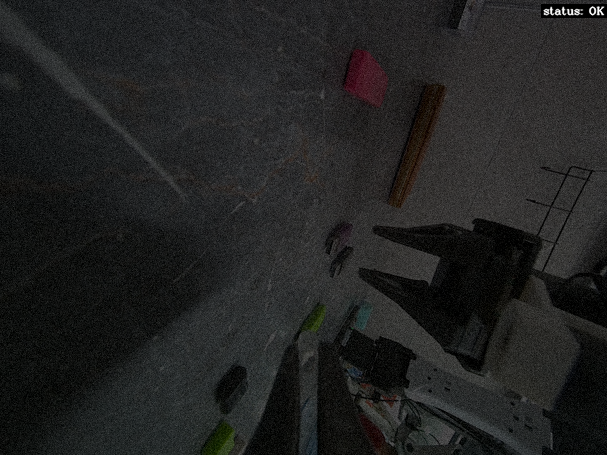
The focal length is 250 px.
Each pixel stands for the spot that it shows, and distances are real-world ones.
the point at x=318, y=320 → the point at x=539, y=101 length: 742 mm
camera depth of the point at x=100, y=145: 47 mm
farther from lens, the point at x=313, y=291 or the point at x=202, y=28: the point at x=313, y=291
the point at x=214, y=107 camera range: 66 mm
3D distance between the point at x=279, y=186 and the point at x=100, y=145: 66 mm
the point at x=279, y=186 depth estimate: 108 mm
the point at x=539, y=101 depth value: 583 mm
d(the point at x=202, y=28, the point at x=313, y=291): 195 mm
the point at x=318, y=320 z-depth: 245 mm
